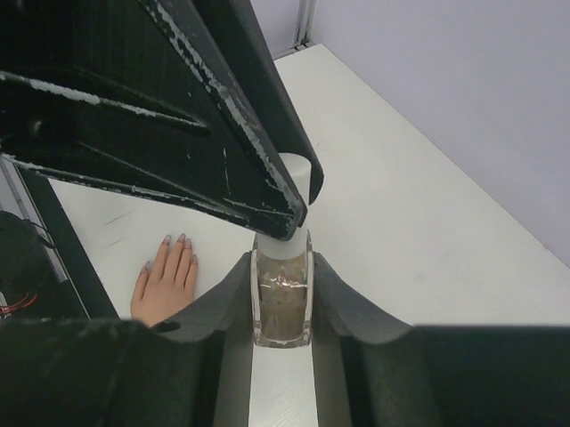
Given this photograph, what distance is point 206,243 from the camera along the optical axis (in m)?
0.586

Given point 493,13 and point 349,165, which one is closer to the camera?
point 493,13

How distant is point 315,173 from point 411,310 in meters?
0.531

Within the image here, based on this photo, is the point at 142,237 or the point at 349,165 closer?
the point at 142,237

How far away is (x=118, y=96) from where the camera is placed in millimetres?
84

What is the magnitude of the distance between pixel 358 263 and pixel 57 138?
0.553 metres

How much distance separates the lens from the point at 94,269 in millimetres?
545

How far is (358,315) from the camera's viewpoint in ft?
0.268

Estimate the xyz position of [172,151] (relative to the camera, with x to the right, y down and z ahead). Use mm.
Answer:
(-29, -17, 90)

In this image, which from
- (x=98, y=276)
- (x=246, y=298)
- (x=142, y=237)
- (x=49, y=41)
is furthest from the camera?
(x=142, y=237)

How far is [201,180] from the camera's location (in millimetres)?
93

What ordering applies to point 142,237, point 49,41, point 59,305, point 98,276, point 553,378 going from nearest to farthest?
1. point 553,378
2. point 49,41
3. point 59,305
4. point 98,276
5. point 142,237

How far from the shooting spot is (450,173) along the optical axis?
2.370 feet

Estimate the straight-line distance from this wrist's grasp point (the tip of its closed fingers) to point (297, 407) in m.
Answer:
0.414

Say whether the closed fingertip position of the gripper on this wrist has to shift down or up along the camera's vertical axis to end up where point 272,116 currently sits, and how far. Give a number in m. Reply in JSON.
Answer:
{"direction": "up", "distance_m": 0.044}

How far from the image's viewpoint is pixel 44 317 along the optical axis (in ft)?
1.612

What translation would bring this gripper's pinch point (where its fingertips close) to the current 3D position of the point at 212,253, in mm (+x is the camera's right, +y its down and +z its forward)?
(-121, 41, 429)

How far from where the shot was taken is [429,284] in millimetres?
597

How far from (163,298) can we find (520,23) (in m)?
0.674

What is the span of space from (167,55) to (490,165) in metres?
0.738

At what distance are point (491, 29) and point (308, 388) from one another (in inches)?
24.74

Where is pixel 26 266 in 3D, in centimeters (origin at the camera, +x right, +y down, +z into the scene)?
(-35.6, 6.7, 47.1)

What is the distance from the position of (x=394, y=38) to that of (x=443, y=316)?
1.807ft

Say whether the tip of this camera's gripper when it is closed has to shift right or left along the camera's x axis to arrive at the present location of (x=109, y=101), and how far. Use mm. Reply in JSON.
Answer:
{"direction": "left", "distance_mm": 42}

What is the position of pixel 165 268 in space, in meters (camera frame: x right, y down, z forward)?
(-0.186, 0.078, 0.533)

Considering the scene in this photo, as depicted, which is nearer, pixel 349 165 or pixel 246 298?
pixel 246 298

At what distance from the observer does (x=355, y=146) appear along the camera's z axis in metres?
0.732
